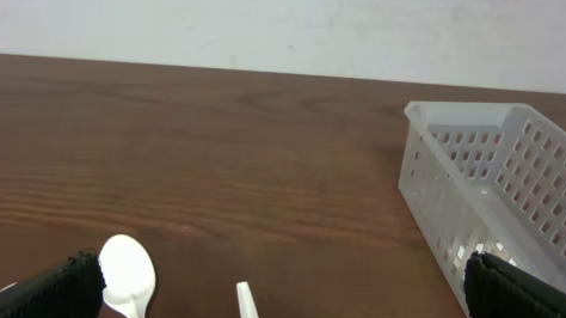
Of the spoon at (124, 257) and the white basket at (514, 195), the one closer to the gripper's fingertips is the spoon.
